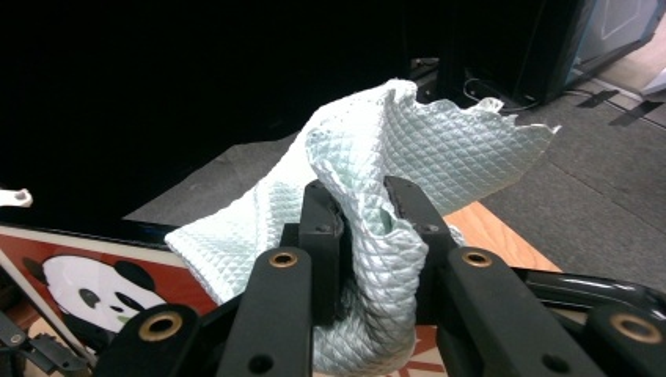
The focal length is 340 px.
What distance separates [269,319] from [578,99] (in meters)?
1.715

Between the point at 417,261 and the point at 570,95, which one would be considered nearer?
the point at 417,261

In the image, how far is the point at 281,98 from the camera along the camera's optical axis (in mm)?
1262

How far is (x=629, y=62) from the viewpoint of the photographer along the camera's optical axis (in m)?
1.447

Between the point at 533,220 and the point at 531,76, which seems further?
the point at 531,76

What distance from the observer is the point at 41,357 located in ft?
0.735

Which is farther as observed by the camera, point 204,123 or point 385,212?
point 204,123

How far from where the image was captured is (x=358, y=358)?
3.18 inches

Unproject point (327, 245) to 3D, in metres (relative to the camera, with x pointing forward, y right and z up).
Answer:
(0.078, -0.001, -0.013)

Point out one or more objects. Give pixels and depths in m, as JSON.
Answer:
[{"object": "pale green quilted cloth", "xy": [369, 212], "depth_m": 0.083}]

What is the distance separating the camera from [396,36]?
128.0 centimetres

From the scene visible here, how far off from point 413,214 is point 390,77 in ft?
4.618

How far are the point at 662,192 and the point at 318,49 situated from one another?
120.6 cm

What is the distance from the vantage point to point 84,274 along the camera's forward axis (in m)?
0.180

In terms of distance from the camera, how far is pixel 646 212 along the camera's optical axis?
1.040 m

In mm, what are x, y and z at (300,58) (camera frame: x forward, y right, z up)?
(1187, -105, 455)

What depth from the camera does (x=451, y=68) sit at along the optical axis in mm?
1406

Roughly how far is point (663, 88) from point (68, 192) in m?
2.162
